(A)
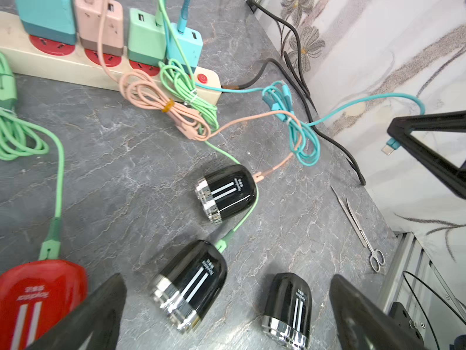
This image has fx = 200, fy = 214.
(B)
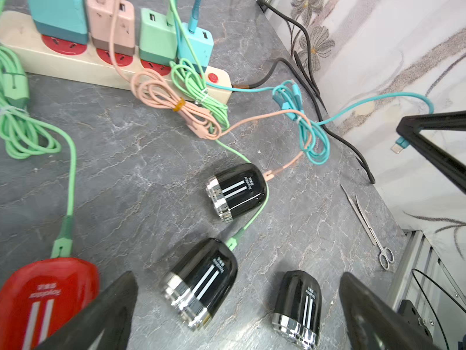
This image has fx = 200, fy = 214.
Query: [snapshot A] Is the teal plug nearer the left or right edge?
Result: left
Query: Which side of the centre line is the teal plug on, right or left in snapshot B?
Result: left
